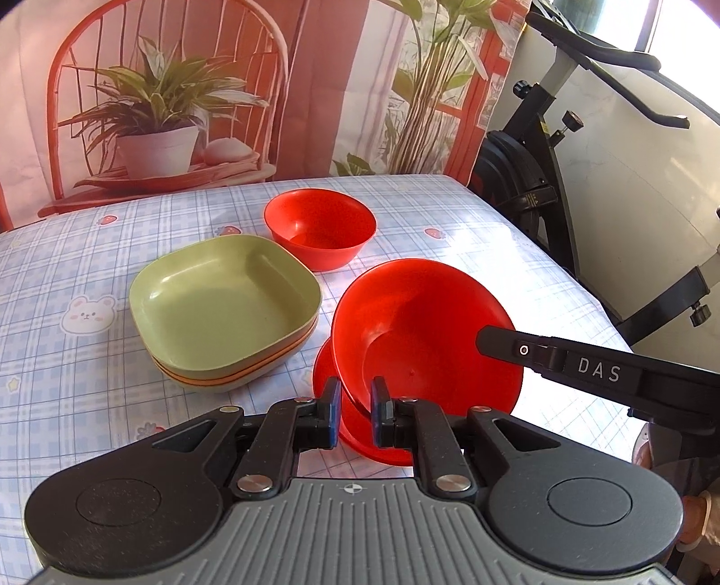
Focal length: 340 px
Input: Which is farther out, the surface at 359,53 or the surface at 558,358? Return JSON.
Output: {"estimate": "surface at 359,53"}
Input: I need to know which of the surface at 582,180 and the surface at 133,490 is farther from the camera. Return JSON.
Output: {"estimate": "surface at 582,180"}
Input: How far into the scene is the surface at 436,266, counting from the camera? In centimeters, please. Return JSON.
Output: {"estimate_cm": 20.6}
